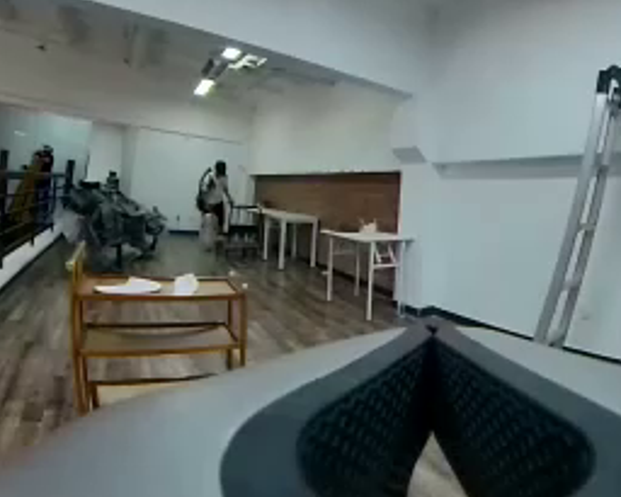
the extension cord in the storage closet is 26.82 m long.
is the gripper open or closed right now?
closed, the tips are touching

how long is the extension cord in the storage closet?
26.82 m

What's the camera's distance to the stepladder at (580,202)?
Estimated at 5.1 ft.

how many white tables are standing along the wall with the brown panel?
two

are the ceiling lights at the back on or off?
the ceiling lights are on.

